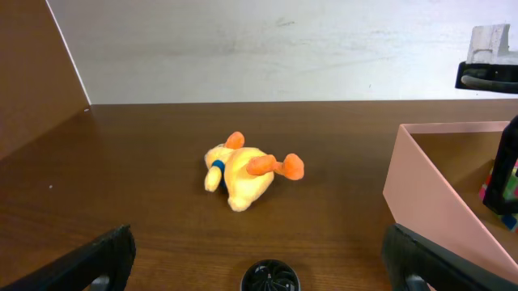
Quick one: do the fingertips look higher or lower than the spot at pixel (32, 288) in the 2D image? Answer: higher
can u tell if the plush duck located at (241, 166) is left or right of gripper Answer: left
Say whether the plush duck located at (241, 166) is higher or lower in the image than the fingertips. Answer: higher
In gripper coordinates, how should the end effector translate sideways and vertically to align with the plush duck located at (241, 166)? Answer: left by 0.9 in, then down by 3.6 in
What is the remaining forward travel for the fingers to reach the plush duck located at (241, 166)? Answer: roughly 8.0 in
